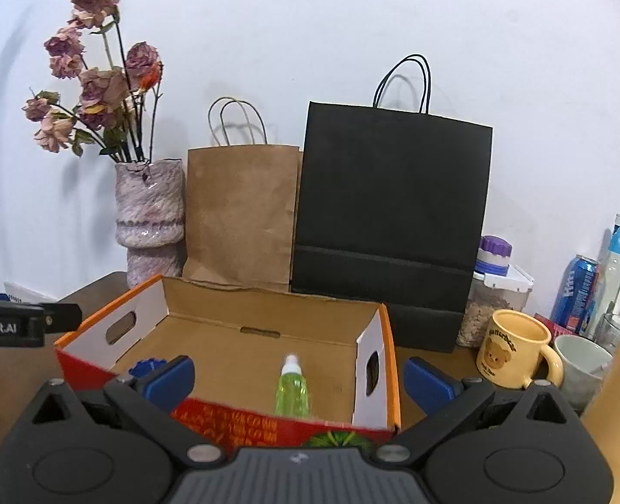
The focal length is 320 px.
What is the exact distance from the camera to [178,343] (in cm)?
40.1

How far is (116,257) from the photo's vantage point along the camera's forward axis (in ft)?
2.192

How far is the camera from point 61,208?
0.674 m

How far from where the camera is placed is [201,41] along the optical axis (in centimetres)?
50.4

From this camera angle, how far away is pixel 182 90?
1.763ft

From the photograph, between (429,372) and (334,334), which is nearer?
(429,372)

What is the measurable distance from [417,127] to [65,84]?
857 mm

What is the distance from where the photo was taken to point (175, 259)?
563mm

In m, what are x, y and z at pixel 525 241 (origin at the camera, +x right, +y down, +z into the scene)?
(0.389, -0.028, 0.488)

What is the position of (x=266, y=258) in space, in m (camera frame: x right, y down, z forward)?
(-0.069, 0.010, 0.506)

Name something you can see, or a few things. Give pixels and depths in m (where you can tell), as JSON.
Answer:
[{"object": "white cup", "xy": [580, 369]}, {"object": "white cap", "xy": [290, 365], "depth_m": 0.341}, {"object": "jar", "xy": [494, 291], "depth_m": 0.412}, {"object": "blue can", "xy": [576, 293], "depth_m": 0.434}, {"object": "bottle", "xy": [613, 269]}, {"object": "yellow bear mug", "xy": [516, 347], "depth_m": 0.334}]

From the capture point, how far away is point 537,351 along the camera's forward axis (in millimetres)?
323

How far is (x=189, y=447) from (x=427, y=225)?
1.329 ft

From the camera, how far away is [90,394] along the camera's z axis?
2.74 inches

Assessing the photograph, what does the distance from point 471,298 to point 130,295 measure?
0.480m

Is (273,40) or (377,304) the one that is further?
(273,40)

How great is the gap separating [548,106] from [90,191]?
0.990 m

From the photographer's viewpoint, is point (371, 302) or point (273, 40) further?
point (273, 40)
